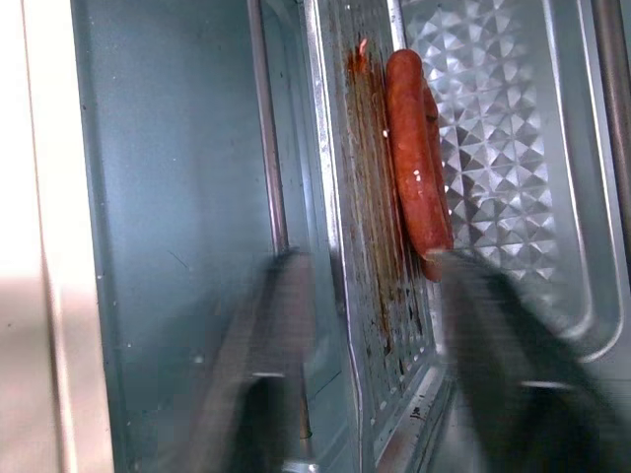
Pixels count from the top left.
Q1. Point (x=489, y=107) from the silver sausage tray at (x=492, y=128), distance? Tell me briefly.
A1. I get 13 millimetres.

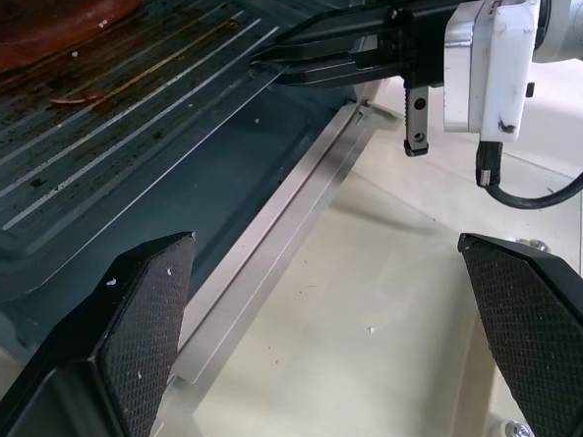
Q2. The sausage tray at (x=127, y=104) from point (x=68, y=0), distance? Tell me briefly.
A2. I get 67 millimetres.

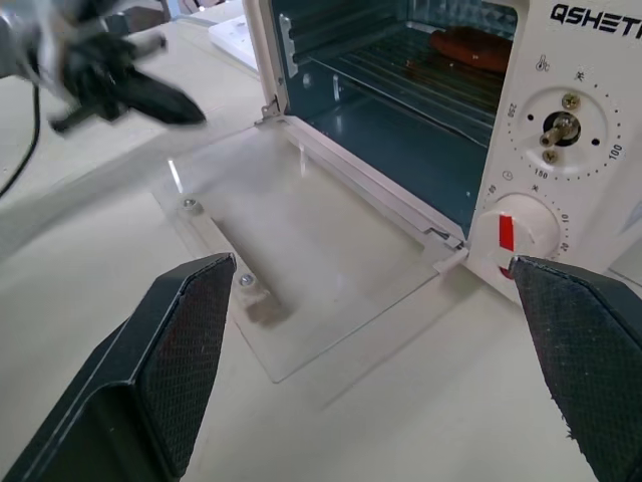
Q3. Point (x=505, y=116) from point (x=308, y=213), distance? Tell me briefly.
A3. I get 197 millimetres.

